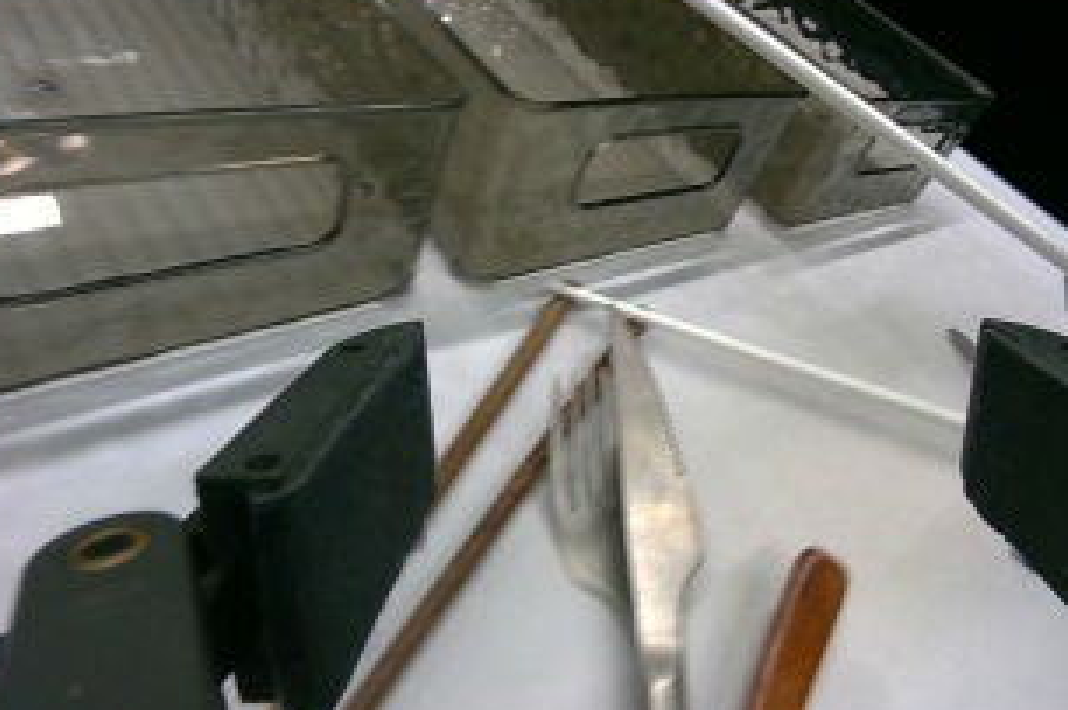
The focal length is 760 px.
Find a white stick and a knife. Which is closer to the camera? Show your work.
White stick: pixel (583, 295), depth ~ 28.4 cm
Knife: pixel (663, 547), depth ~ 20.7 cm
Depths: 20.7 < 28.4
Closer: knife
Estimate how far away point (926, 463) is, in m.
0.297
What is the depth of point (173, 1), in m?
0.329
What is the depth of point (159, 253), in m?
0.226
